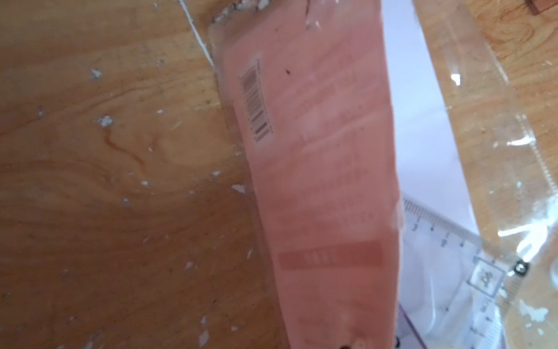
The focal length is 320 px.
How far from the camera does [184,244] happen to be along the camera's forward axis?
13.6 cm

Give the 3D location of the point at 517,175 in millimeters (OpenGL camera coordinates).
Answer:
(120, -1, -140)

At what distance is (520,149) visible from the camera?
142 mm

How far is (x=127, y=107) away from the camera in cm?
14.5

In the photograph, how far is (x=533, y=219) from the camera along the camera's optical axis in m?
0.136

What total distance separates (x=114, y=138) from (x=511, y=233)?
0.177 meters

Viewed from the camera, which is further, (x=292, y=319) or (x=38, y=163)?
(x=38, y=163)

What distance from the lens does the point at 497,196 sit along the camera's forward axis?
138 mm

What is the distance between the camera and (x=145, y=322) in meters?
0.131

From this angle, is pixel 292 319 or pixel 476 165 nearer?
pixel 292 319

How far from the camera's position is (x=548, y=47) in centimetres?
15.2

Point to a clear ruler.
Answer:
[486, 324]

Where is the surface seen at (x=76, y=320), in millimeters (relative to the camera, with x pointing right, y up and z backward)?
(-68, -48, -132)

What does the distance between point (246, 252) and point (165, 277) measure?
0.030 m

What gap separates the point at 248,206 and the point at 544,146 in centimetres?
15.2

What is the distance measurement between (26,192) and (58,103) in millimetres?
32

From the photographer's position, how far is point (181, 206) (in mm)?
138
